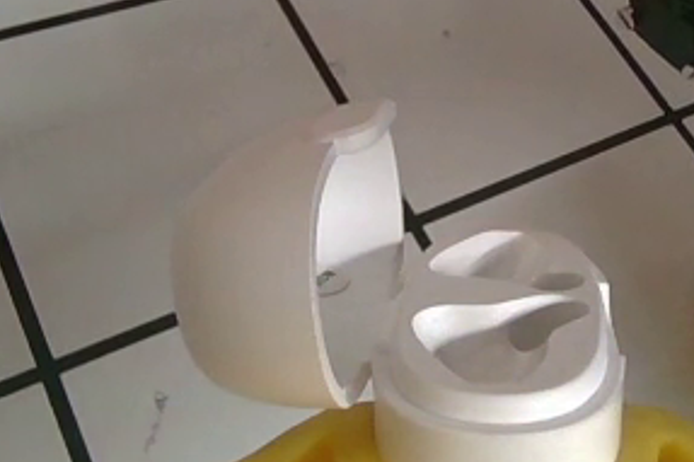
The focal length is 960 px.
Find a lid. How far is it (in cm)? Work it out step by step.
Position in the image: (288, 238)
Endpoints: (287, 126), (287, 405)
Span in pixels = 405 - 126 = 279 px
Actual span ≈ 2.7 cm
Distance from the camera = focal length × actual span / span in pixels = 960 × 2.7 / 279 = 9.3 cm
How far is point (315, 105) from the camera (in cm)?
28.4
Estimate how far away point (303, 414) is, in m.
0.232
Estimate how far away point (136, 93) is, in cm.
27.1
